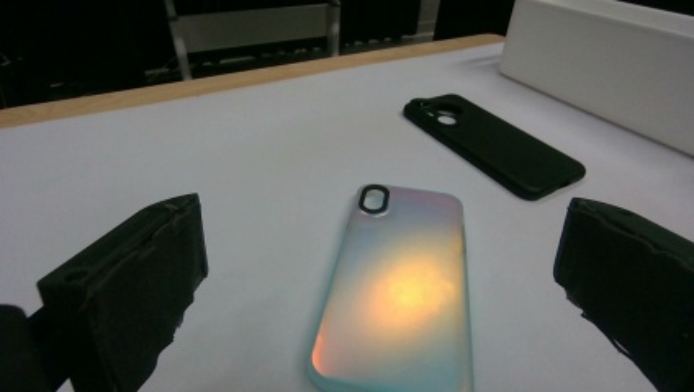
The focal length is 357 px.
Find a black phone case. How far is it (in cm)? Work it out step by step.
Pixel: (492, 142)
Edges: (409, 101), (562, 187)
Apparent size = sqrt((562 - 409)^2 + (187 - 101)^2) = 176 px
Actual size ≈ 16.1 cm
Distance = focal length * actual size / apparent size = 357 * 16.1 / 176 = 32.7 cm
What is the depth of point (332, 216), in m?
0.246
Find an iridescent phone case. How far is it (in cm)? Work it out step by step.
Pixel: (402, 286)
Edges: (329, 288), (465, 288)
Apparent size = 465 - 329 = 136 px
Actual size ≈ 7.4 cm
Distance = focal length * actual size / apparent size = 357 * 7.4 / 136 = 19.4 cm
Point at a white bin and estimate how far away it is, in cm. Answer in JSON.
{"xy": [604, 63], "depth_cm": 36.1}
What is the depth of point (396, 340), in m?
0.169
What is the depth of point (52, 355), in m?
0.056
